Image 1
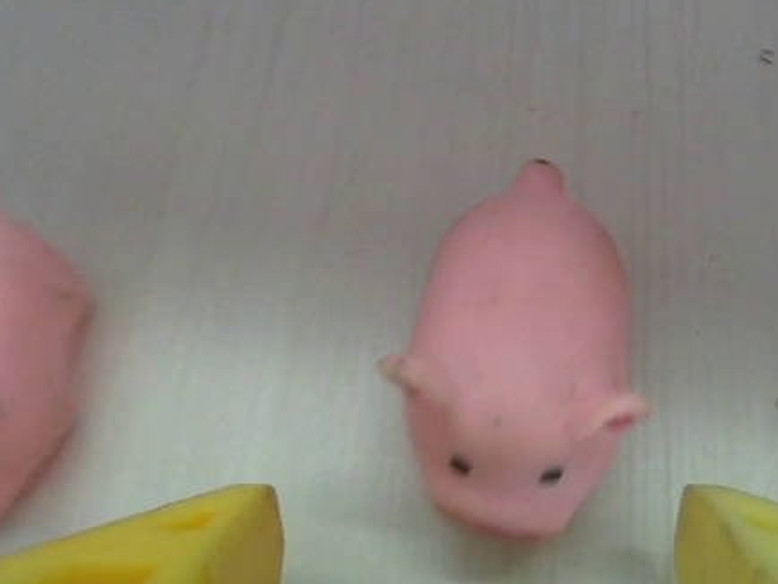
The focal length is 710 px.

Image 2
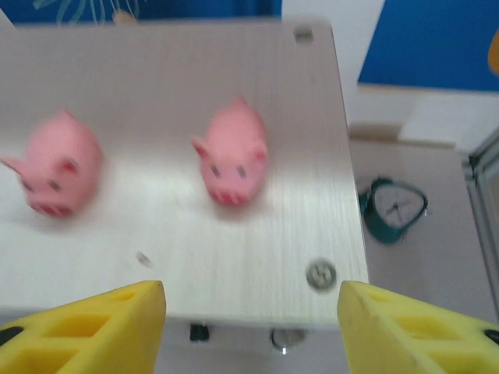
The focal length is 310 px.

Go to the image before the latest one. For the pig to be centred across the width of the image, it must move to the left.
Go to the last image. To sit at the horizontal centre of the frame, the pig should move right.
